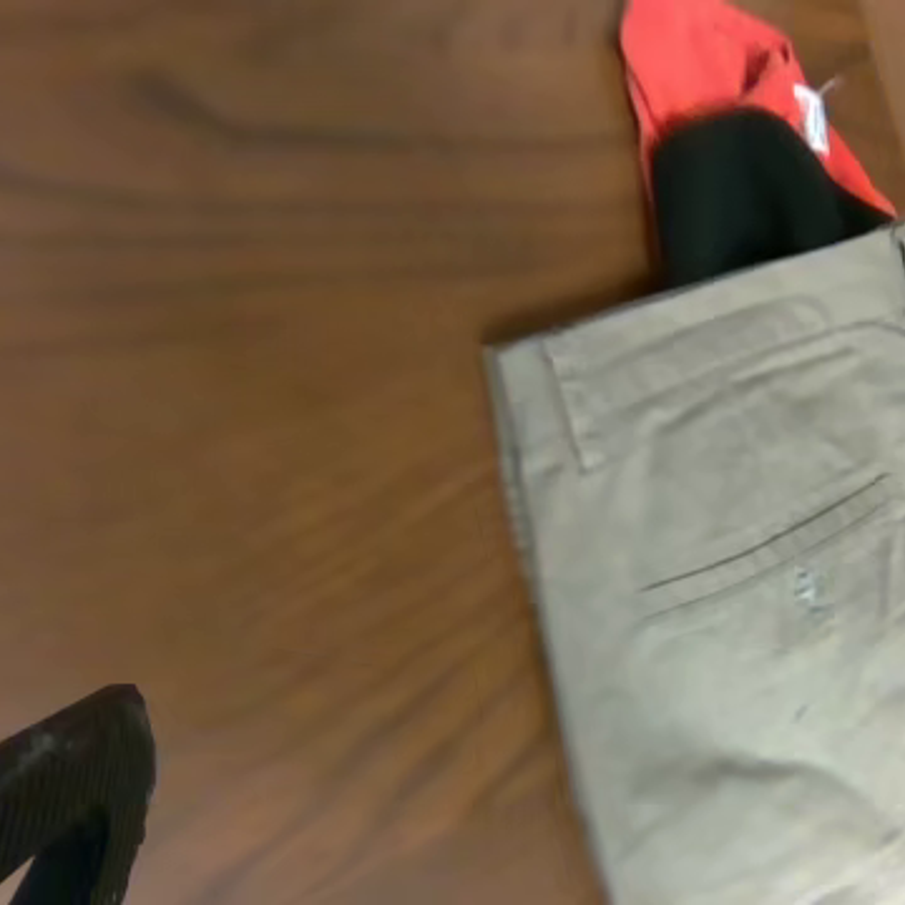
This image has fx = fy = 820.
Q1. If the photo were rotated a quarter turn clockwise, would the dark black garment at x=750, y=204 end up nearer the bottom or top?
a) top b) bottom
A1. b

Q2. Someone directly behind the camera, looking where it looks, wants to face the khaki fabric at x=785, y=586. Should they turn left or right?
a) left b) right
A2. b

